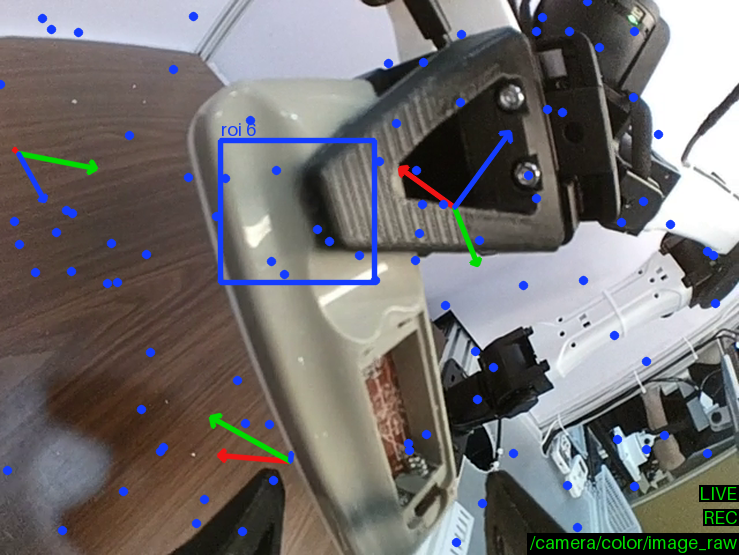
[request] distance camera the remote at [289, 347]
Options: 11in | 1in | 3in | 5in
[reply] 3in
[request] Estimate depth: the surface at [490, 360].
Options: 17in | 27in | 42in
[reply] 17in
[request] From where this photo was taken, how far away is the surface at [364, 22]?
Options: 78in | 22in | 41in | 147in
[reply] 22in
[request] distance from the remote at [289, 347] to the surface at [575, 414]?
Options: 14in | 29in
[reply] 29in
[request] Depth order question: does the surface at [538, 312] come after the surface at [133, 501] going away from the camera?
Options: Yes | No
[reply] Yes
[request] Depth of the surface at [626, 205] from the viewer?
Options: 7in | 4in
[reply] 7in
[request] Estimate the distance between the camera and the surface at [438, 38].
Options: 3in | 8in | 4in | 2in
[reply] 4in
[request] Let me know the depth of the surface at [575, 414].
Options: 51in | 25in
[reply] 25in
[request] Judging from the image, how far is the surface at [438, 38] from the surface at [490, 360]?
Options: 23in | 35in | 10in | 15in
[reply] 15in
